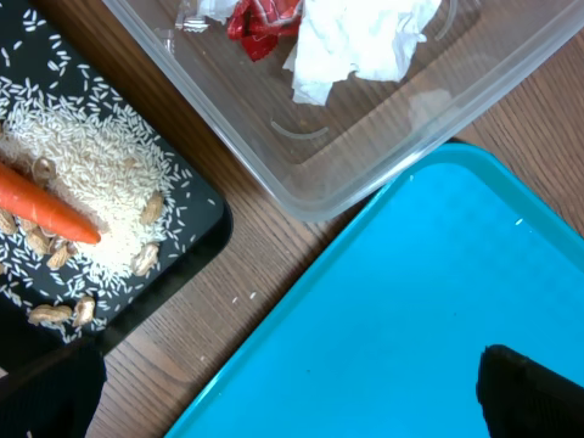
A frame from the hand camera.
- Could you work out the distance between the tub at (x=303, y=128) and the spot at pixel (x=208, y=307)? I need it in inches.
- Just about 5.9 in.
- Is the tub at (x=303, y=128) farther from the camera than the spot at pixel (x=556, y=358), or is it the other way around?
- The spot at pixel (x=556, y=358).
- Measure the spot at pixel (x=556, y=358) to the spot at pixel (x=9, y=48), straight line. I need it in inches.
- Roughly 18.0 in in a straight line.
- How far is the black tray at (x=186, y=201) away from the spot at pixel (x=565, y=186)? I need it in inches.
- I'd say 10.8 in.
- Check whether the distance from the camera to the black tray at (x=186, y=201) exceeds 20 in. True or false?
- False.
